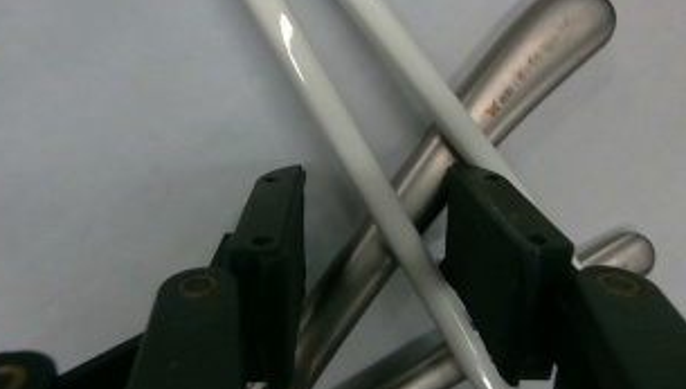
Please compare the surface at (495, 293) and the surface at (165, 216) and say which is nearer to the camera.
=> Between the surface at (495, 293) and the surface at (165, 216), the lens is nearest to the surface at (495, 293).
Report the point-to-point distance between the surface at (626, 257) and the surface at (565, 64). A rough figure will do.
=> The distance of the surface at (626, 257) from the surface at (565, 64) is about 51mm.
Give me the depth of the surface at (671, 10). A rough figure will do.
=> Relative to the camera, the surface at (671, 10) sits at a depth of 120mm.
What depth does the camera see the surface at (628, 25) at? A rough figure will do.
=> The estimated depth of the surface at (628, 25) from the camera is 118mm.
Is the surface at (489, 100) nearer than 170mm to the camera or not? Write 1 for yes and 0 for no.
=> 1
Quick one: depth of the surface at (565, 64)? A rough figure will do.
=> The estimated depth of the surface at (565, 64) from the camera is 111mm.
